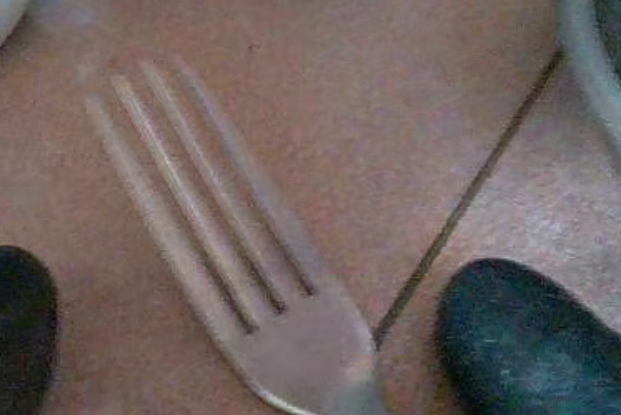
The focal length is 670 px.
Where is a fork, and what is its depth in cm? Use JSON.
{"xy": [282, 317], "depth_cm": 10.8}
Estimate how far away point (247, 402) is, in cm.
10.1
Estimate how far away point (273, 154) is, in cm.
13.0
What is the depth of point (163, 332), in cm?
10.9
